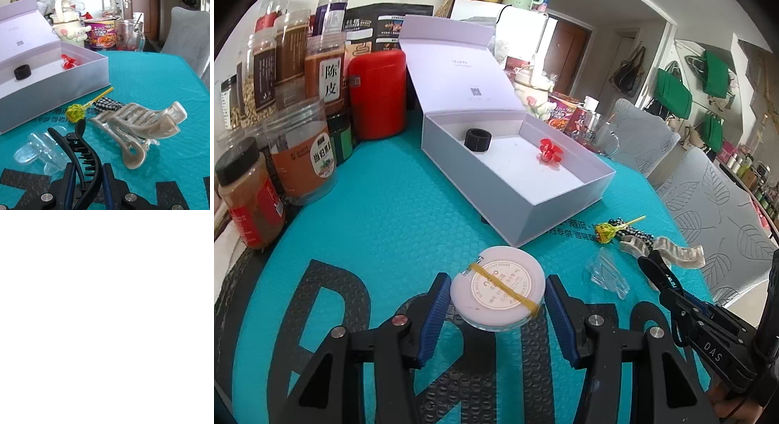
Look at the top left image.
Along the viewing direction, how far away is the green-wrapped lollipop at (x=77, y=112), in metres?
That's 0.207 metres.
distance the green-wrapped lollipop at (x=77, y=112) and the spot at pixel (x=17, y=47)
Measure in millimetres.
Close to 307 millimetres.
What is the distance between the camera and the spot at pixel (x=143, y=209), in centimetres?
It's roughly 6.1 centimetres from the lens.
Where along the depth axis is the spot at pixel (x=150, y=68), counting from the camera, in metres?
Somewhere near 0.344 metres.
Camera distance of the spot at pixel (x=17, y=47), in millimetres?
Roughly 361 millimetres from the viewpoint.
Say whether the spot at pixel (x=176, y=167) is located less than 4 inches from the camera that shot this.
no
